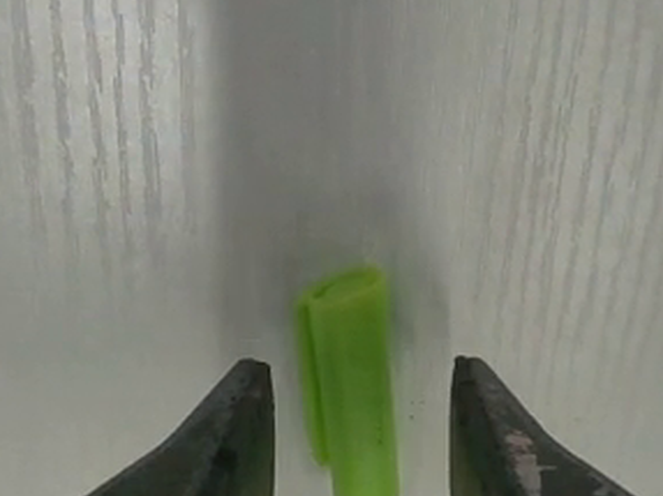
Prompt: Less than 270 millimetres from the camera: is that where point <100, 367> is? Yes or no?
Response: Yes.

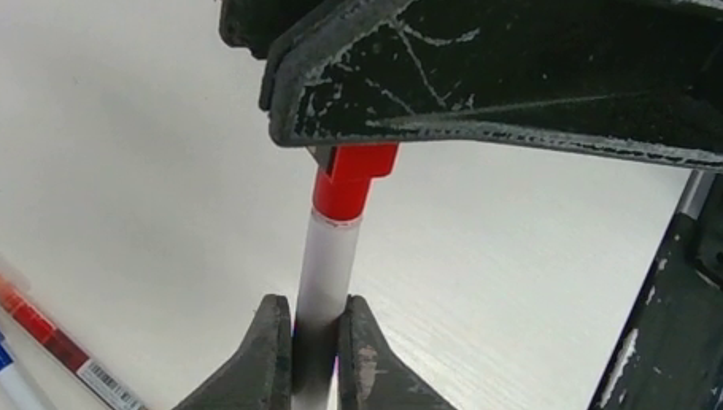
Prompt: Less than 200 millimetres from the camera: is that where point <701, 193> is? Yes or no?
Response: No.

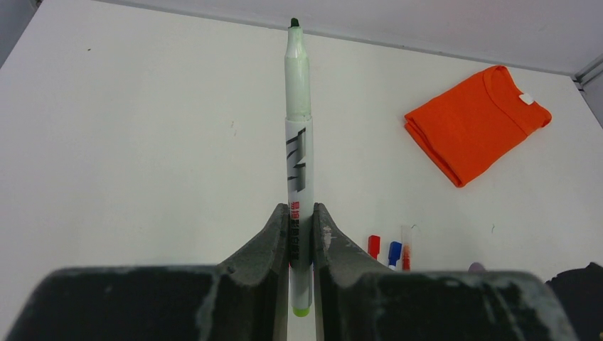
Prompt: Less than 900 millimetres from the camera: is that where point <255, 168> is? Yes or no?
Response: Yes.

